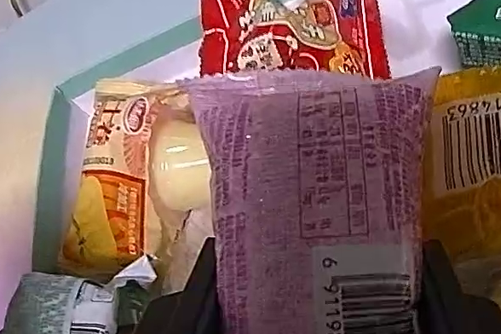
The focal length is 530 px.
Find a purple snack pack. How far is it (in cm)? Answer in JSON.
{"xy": [317, 158], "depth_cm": 10.7}
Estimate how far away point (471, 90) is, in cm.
13.0
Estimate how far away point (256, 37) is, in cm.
21.1
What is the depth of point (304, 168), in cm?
10.6
